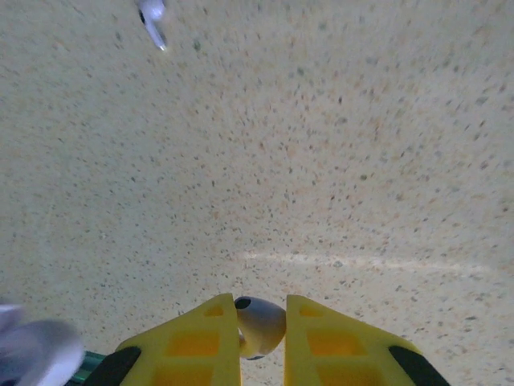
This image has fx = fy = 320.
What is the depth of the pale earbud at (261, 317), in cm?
8.1
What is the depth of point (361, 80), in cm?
17.8
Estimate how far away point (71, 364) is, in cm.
10.4
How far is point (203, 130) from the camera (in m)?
0.22
